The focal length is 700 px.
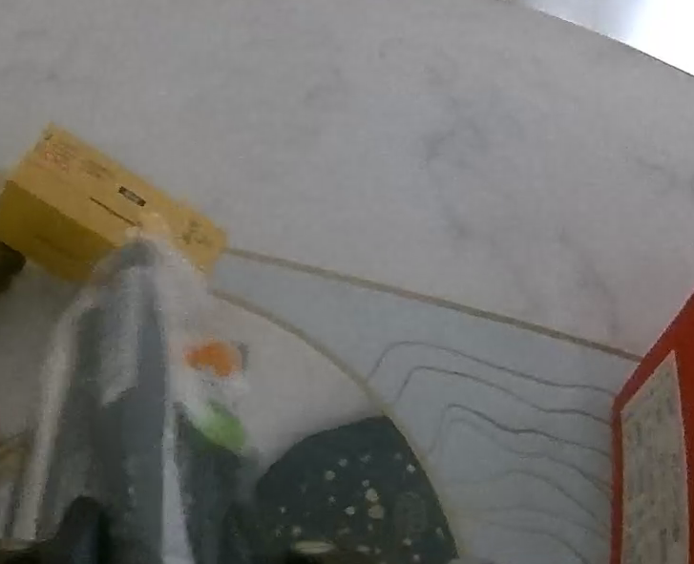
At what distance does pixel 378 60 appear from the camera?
0.376m

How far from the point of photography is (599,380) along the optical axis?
0.863 ft

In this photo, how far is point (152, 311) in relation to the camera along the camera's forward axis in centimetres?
14.4

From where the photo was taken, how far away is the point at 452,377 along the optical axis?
0.249 m

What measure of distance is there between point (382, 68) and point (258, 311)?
0.598 ft

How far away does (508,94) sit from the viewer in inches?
15.00

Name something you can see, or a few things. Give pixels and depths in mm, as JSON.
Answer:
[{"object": "yellow carton", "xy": [88, 206], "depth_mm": 204}, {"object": "big grey-and-white pouch", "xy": [131, 426], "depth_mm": 127}, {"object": "desk", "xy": [279, 82], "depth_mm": 346}]

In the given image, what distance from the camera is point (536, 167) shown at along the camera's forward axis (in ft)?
1.122

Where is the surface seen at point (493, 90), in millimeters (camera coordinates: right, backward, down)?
(84, -380, -105)

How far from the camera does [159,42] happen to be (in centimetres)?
35.5

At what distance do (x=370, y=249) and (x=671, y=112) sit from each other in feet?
0.873

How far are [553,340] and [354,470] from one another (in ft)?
0.334

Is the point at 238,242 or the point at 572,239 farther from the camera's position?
the point at 572,239

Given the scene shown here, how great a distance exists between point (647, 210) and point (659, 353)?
0.141 metres

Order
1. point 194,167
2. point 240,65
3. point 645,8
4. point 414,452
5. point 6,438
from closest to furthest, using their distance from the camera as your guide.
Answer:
point 6,438 < point 414,452 < point 194,167 < point 240,65 < point 645,8

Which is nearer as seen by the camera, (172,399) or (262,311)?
(172,399)

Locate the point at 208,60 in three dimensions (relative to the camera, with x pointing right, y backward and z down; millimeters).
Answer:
(-67, -349, -115)

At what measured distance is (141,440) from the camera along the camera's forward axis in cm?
12.5
